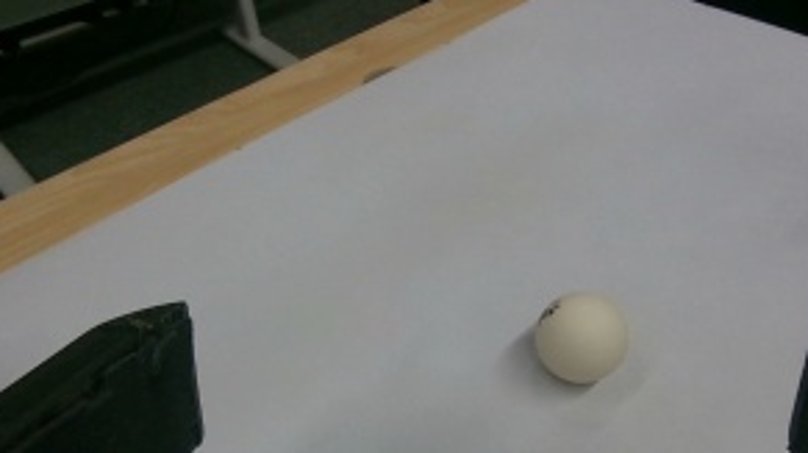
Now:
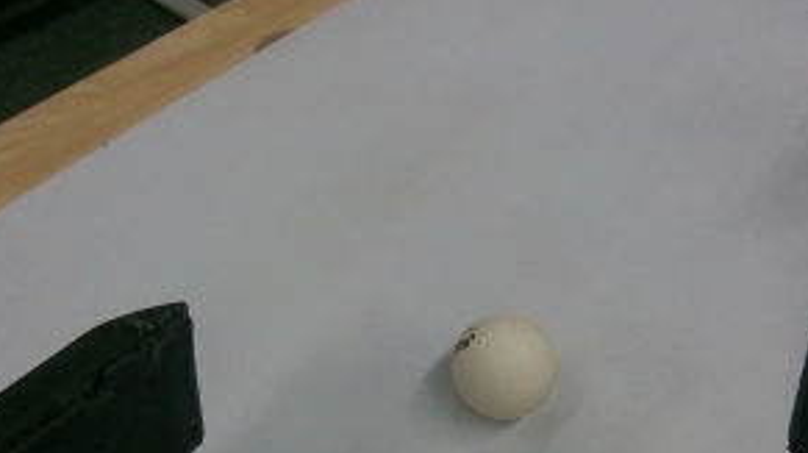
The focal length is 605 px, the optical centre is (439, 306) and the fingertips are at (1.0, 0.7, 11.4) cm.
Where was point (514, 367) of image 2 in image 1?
[591, 335]
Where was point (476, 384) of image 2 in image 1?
[555, 350]
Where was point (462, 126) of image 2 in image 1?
[547, 149]
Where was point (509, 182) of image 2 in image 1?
[588, 195]
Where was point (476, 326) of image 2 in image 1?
[559, 299]
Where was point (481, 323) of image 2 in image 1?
[564, 298]
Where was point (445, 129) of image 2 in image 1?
[532, 150]
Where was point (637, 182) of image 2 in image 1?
[704, 200]
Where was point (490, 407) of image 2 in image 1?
[567, 370]
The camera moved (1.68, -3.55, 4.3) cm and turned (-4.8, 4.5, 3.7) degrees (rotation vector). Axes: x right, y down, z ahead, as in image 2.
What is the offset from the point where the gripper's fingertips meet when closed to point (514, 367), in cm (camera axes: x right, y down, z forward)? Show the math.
In image 1: (591, 335)
Lens distortion: small
Corrected for the turn = (591, 335) rotated by (4.8, -4.5, -3.7) degrees = (541, 276)
Shift in y = 276 - 367 = -91 px
Pixels from centre = 276 - 306 = -30 px
Depth = (focal length · move down - pixels from centre · move ahead) / shift = (605 · (-3.55) - (-30) · 4.3) / (-91) = (-2147.75 - (-129)) / (-91) = -2018.75 / (-91) = 22.2 cm
Right of the camera = (x - centre x) · depth / focal length = (514 - 439) · 22.2 / 605 = 2.8 cm
Down from the camera = (y - centre y) · depth / focal length = (367 - 306) · 22.2 / 605 = 2.2 cm
From the fingertips = (right, down, depth) - fingertips = (2.8, 2.2, 22.2) - (1.0, 0.7, 11.4) = (1.8, 1.5, 10.8) cm
Is that point where the fingertips would close? no
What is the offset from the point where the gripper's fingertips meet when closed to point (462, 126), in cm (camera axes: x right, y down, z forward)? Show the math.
In image 1: (547, 149)
Lens distortion: small
Corrected for the turn = (547, 149) rotated by (4.8, -4.5, -3.7) degrees = (489, 90)
Shift in y = 90 - 126 = -36 px
Pixels from centre = 90 - 306 = -216 px
Depth = (focal length · move down - pixels from centre · move ahead) / shift = (605 · (-3.55) - (-216) · 4.3) / (-36) = (-2147.75 - (-928.8)) / (-36) = -1218.95 / (-36) = 33.9 cm
Right of the camera = (x - centre x) · depth / focal length = (462 - 439) · 33.9 / 605 = 1.3 cm
Down from the camera = (y - centre y) · depth / focal length = (126 - 306) · 33.9 / 605 = -10.1 cm
From the fingertips = (right, down, depth) - fingertips = (1.3, -10.1, 33.9) - (1.0, 0.7, 11.4) = (0.3, -10.8, 22.5) cm
Is that point where the fingertips would close? no
